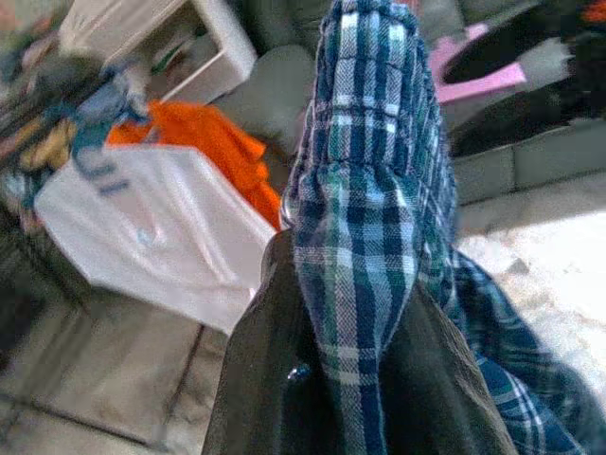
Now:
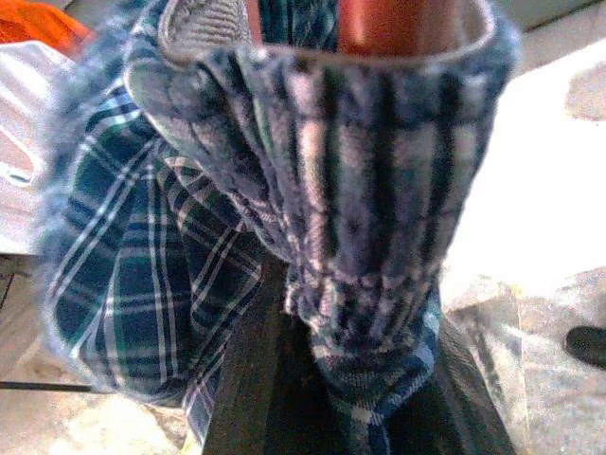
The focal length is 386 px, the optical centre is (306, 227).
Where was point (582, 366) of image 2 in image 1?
out of view
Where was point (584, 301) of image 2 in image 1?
out of view
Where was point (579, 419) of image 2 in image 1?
out of view
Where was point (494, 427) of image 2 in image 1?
on the gripper
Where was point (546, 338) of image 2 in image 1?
out of view
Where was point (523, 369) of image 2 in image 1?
out of view
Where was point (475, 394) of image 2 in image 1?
on the gripper
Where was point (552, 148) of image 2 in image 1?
out of view
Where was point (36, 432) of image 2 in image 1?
out of view
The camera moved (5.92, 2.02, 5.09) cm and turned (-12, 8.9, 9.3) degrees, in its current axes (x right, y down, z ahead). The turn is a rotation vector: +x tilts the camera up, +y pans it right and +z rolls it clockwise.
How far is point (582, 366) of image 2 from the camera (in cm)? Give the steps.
Match in image 1: out of view, so can't triangulate
Estimated depth ≈ 60.5 cm
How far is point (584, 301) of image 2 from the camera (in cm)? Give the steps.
Match in image 1: out of view, so can't triangulate
Estimated depth ≈ 64.6 cm
